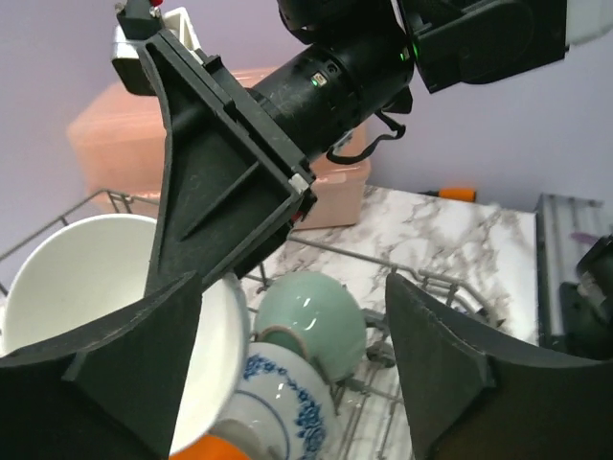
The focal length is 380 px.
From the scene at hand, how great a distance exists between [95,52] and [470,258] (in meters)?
0.704

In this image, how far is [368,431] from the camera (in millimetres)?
381

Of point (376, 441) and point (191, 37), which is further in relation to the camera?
point (376, 441)

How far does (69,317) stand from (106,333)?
0.124 m

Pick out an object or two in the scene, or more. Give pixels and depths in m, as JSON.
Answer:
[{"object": "blue-patterned bowl", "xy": [278, 402], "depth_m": 0.283}, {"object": "mint green bowl", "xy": [311, 321], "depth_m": 0.337}]

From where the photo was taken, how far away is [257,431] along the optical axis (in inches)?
10.77

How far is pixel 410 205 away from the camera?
664 mm

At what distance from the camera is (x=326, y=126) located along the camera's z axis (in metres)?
0.208

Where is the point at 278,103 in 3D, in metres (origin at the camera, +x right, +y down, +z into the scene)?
(-0.016, -0.069, 0.196)

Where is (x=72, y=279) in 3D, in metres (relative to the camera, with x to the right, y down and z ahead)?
(-0.117, 0.022, 0.183)

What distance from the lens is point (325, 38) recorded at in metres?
0.210

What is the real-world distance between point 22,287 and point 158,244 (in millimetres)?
77

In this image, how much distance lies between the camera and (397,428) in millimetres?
379

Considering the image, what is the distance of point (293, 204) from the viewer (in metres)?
0.159

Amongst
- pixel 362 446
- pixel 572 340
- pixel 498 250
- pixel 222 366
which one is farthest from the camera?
pixel 498 250

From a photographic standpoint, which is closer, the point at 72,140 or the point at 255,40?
the point at 72,140

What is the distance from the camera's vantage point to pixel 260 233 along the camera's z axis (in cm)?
16.0

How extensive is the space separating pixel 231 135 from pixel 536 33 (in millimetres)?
163
